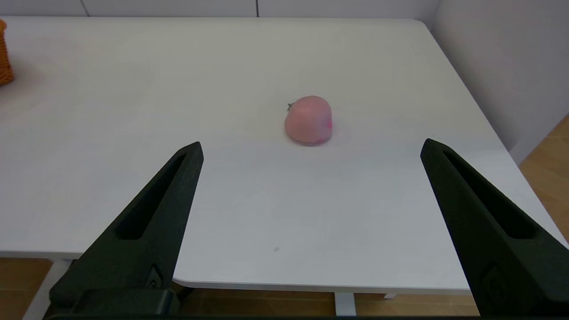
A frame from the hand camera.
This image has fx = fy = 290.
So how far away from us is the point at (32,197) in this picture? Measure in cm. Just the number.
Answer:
32.1
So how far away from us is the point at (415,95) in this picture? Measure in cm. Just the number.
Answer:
42.5
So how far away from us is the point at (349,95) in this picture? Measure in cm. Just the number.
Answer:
42.8
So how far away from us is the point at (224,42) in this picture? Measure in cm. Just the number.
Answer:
56.3
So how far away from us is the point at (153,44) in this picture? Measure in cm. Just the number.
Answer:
56.7
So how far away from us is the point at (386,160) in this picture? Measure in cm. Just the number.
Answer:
33.9
